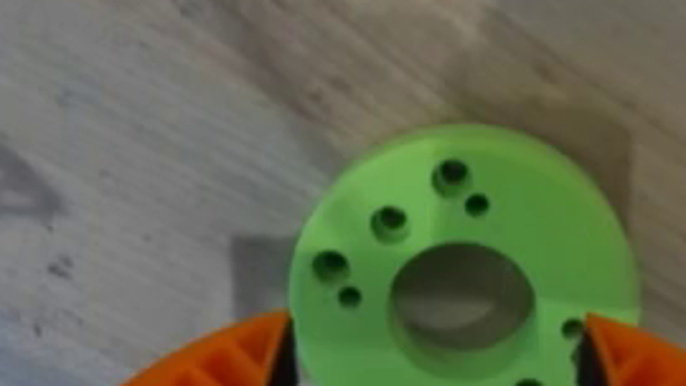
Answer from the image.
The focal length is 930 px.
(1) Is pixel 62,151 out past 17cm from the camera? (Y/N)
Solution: Y.
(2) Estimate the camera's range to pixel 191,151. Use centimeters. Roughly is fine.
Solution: ~25cm.
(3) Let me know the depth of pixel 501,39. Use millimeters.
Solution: ~227mm.
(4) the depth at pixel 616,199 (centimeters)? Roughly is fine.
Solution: ~23cm.
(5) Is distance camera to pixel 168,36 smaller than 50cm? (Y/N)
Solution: Y.
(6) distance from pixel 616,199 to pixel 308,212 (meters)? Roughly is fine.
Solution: ~0.08m.
